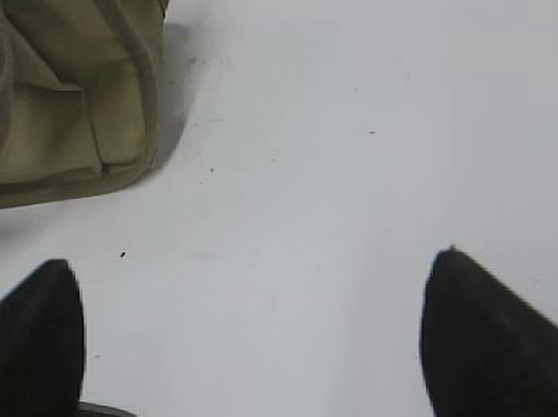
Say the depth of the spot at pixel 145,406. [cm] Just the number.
35.3
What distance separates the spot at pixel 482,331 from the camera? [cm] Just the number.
9.6
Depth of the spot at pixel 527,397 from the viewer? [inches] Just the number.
3.3
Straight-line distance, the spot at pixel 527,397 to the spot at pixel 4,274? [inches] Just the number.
14.5
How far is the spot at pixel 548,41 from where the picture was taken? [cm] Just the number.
43.7
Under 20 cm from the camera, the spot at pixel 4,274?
No.
